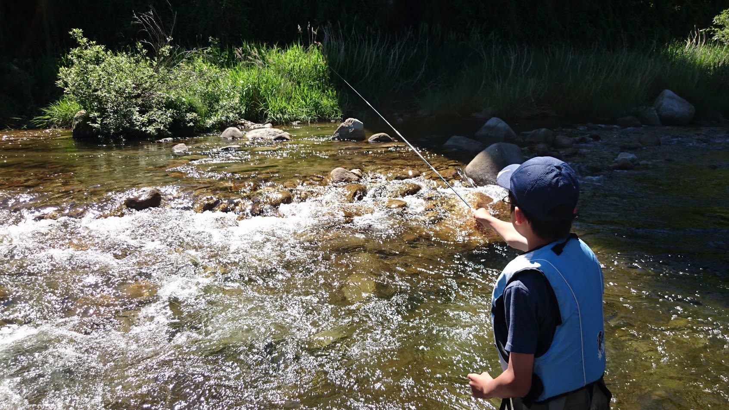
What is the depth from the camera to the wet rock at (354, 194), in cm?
600.8
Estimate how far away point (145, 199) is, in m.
5.602
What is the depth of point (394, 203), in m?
5.672
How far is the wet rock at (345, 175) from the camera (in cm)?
648.8
